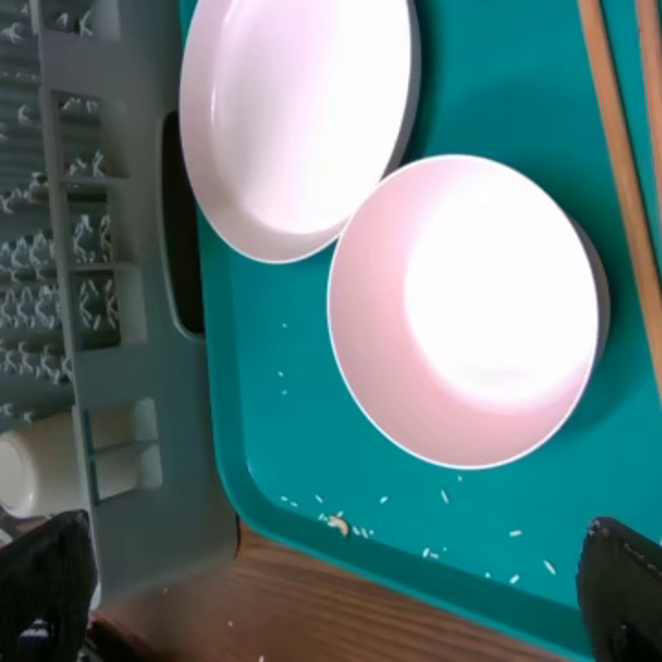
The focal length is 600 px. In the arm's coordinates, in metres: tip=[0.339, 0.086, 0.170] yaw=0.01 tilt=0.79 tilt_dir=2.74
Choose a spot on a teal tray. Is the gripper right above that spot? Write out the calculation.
Teal tray: pixel (308, 460)
Spot straight below the gripper: (649, 377)
Offset right in the picture ≈ -0.187 m
Offset up in the picture ≈ -0.082 m
Picture right, in the arm's axes = (cos(yaw), sin(yaw)) = (cos(0.01), sin(0.01)) = (1.000, 0.010)
Picture up, in the arm's axes = (-sin(yaw), cos(yaw)) = (-0.010, 1.000)
Move = offset right * picture right + offset up * picture up = -0.187 * (1.000, 0.010) + (-0.082) * (-0.010, 1.000) = (-0.186, -0.084) m
Goal = tip + move = (0.339, 0.086) + (-0.186, -0.084) = (0.153, 0.002) m
Length of the move = sqrt((-0.186)^2 + (-0.084)^2) = 0.204 m
Lined up (within 0.02 m)? 0.204 >= 0.02, so no
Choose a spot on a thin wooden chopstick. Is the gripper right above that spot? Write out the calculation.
Thin wooden chopstick: pixel (646, 278)
Spot straight below the gripper: (649, 377)
Offset right in the picture ≈ -0.004 m
Offset up in the picture ≈ 0.036 m
Picture right, in the arm's axes = (cos(yaw), sin(yaw)) = (cos(0.01), sin(0.01)) = (1.000, 0.010)
Picture up, in the arm's axes = (-sin(yaw), cos(yaw)) = (-0.010, 1.000)
Move = offset right * picture right + offset up * picture up = -0.004 * (1.000, 0.010) + 0.036 * (-0.010, 1.000) = (-0.004, 0.036) m
Goal = tip + move = (0.339, 0.086) + (-0.004, 0.036) = (0.335, 0.122) m
Length of the move = sqrt((-0.004)^2 + 0.036^2) = 0.036 m
Lined up (within 0.02 m)? 0.036 >= 0.02, so no
